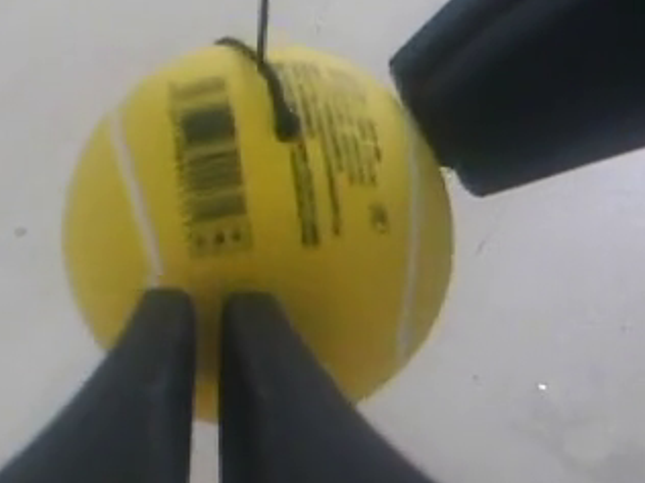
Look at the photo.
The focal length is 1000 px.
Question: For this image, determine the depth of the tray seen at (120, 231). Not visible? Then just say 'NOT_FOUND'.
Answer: NOT_FOUND

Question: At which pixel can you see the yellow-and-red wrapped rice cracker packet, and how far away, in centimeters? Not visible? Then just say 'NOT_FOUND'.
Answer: NOT_FOUND

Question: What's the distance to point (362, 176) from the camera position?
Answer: Maybe 13.5 cm.

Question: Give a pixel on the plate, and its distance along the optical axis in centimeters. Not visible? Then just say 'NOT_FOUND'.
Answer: NOT_FOUND

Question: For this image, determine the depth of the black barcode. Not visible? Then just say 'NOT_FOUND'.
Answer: It's roughly 13.1 cm from the lens.

